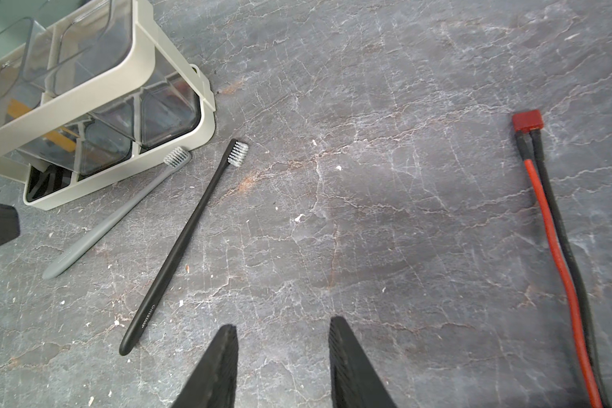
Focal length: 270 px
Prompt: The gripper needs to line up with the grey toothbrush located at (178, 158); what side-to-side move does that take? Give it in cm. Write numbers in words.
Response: Left nine centimetres

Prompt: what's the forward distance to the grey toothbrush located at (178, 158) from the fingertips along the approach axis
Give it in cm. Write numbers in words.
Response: Seventeen centimetres

